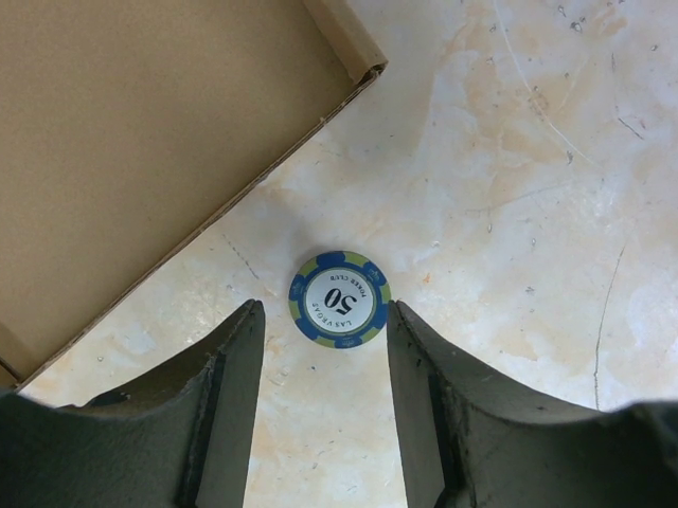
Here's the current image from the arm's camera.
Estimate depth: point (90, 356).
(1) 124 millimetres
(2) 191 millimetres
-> (2)
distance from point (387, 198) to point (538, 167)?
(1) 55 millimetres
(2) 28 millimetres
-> (1)
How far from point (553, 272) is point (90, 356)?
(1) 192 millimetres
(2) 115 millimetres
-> (1)
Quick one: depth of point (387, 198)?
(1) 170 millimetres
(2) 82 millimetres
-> (1)
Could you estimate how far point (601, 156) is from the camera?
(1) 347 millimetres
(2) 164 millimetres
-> (2)
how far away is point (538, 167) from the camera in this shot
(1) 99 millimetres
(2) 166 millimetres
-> (2)
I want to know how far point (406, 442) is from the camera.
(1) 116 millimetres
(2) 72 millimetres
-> (1)
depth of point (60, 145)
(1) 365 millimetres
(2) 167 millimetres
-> (2)
